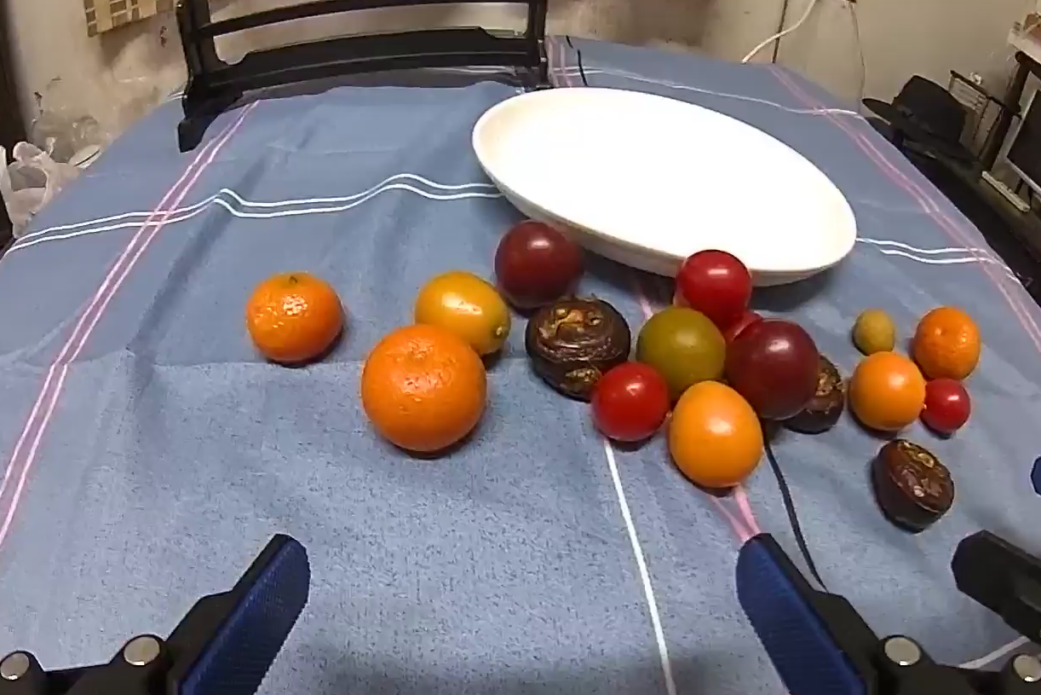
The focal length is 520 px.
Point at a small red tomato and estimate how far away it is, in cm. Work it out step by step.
Position in the image: (630, 401)
Opposite edges: (630, 362), (630, 442)
Apparent size = 442 − 362 = 80 px
Actual size ≈ 2.9 cm
Distance from the camera = focal length × actual size ÷ apparent size = 520 × 2.9 ÷ 80 = 18.9 cm
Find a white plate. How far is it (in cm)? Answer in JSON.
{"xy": [645, 177], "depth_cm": 33.5}
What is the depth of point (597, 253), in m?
0.249
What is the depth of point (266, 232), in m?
0.278
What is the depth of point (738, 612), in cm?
15.5
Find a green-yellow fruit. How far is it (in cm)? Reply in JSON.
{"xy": [871, 332], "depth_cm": 23.6}
